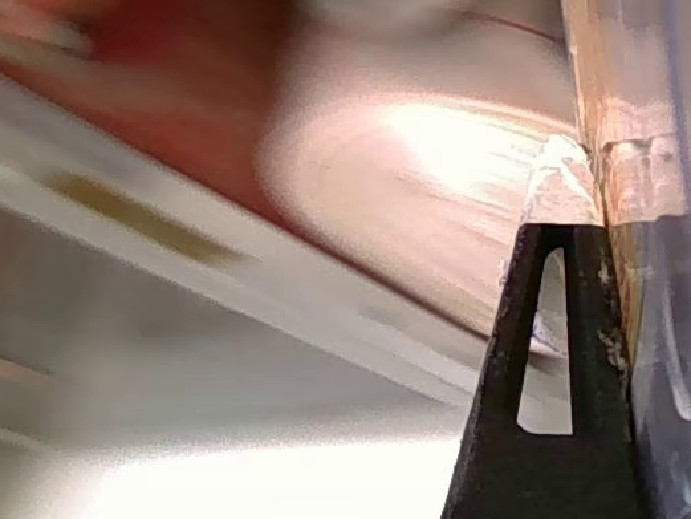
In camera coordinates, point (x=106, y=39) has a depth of 40 centimetres.
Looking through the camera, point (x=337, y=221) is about 44 centimetres away.
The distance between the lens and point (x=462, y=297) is 50 centimetres.
